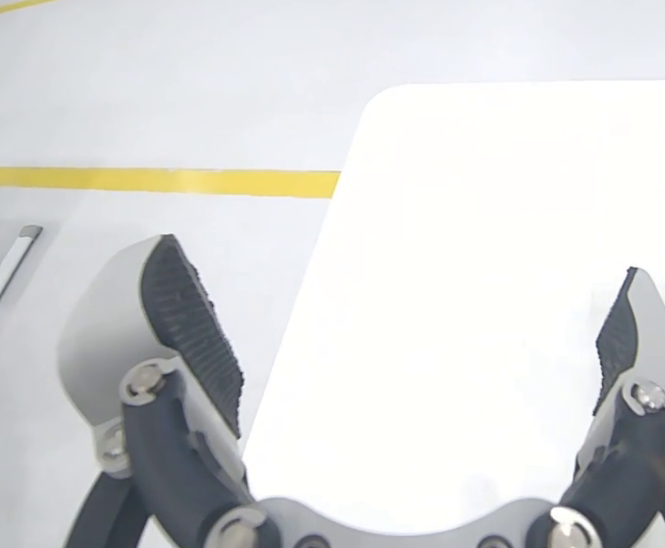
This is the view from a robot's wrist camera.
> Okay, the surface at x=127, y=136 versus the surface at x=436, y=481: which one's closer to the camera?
the surface at x=436, y=481
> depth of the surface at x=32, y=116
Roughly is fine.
211 centimetres
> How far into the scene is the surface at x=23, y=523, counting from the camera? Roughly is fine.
118 centimetres
